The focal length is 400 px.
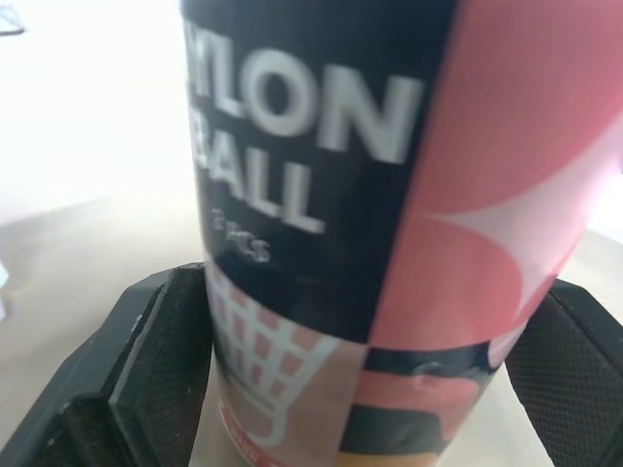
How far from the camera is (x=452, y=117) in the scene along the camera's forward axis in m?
0.039

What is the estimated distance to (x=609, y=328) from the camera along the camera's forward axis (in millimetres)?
64

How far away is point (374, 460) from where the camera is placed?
0.067 metres

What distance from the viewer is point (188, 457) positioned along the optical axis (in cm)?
6.9

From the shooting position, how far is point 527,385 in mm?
77

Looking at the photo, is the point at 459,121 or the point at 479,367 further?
the point at 479,367

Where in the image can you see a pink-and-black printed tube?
(331, 196)

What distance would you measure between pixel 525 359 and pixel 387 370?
38 millimetres

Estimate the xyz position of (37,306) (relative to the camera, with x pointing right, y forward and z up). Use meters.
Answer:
(-0.080, 0.114, -0.021)

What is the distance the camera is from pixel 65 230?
14.4 centimetres

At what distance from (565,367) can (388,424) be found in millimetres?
33

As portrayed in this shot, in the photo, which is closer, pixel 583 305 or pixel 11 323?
pixel 583 305

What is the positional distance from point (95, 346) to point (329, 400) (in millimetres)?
36

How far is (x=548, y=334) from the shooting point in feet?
0.233

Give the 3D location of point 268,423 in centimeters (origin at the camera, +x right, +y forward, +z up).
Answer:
(-0.8, 6.9, -3.4)

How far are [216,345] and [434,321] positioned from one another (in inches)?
1.61

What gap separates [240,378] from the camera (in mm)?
69

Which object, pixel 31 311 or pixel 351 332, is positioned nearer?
pixel 351 332
